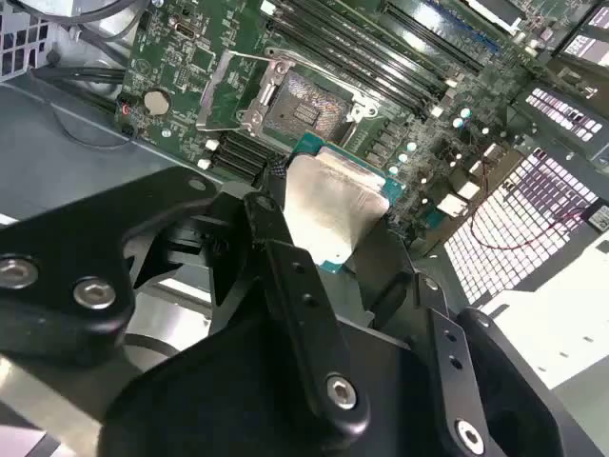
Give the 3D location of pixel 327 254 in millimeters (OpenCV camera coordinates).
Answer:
(11, 12, 162)

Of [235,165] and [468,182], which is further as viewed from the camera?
[235,165]

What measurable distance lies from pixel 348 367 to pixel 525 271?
0.766 feet

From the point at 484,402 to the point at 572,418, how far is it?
0.060 feet

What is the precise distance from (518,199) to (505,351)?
0.738 feet

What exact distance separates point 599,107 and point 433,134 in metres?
0.117

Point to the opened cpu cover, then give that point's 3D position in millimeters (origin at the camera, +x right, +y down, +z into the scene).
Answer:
(240, 89), at (-51, -111, 306)

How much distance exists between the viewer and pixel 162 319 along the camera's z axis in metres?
0.398

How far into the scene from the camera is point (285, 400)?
0.064 metres

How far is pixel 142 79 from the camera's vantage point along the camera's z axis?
0.303m

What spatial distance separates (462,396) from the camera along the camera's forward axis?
0.075m

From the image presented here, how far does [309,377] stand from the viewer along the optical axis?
0.061 meters

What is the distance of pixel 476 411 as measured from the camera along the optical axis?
0.237 ft

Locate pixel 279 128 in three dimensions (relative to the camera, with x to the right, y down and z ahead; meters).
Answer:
(-0.020, -0.084, 0.320)

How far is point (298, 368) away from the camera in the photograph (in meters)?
0.063

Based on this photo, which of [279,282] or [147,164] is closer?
[279,282]

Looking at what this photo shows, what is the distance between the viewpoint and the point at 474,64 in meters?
0.283
